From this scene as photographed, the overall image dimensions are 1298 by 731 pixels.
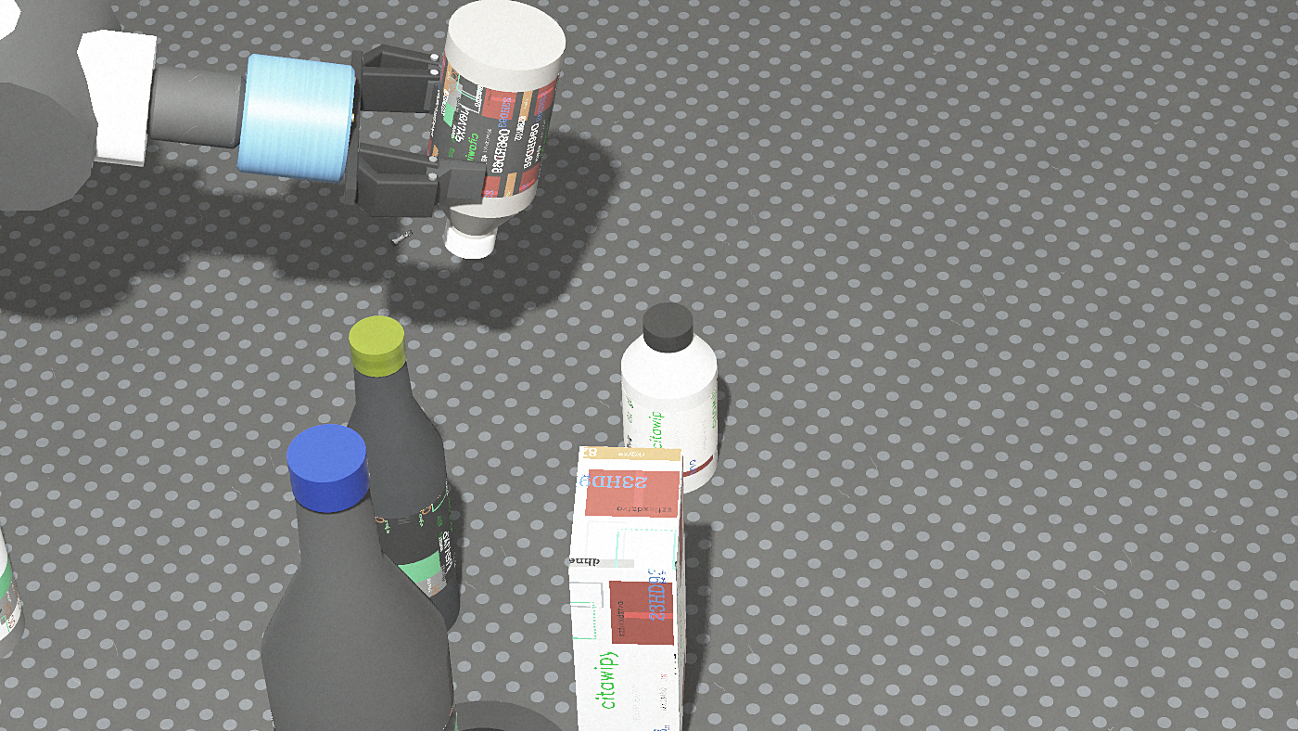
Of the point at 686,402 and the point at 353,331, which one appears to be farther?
the point at 686,402

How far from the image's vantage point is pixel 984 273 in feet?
6.38

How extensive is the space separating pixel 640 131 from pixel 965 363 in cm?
31.2

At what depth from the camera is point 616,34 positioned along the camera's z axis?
2125mm

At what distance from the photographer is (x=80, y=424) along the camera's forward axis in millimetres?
1864

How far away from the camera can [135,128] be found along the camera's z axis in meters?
1.60

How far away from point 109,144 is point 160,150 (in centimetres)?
44.1

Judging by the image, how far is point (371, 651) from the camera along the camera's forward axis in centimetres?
115.5

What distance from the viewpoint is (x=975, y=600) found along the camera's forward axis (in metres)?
1.75

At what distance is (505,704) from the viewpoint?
1640 mm

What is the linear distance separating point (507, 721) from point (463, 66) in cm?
36.3

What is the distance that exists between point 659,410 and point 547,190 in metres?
0.30

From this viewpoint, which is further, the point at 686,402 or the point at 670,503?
the point at 686,402

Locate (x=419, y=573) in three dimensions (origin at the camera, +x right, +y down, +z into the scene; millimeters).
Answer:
(-132, 120, 1688)

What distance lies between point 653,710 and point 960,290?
43.6 cm

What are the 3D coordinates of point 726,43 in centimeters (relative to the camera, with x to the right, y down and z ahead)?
(5.6, -23.3, 211.6)

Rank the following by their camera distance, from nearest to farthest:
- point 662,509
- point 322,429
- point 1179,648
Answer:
point 322,429, point 662,509, point 1179,648

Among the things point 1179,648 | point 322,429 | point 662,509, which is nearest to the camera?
point 322,429

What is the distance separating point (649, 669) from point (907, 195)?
0.52 meters

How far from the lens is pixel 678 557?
1.57 metres

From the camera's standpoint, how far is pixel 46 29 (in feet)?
5.23

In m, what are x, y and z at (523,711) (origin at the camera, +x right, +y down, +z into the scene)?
(-0.070, 0.193, 1.636)
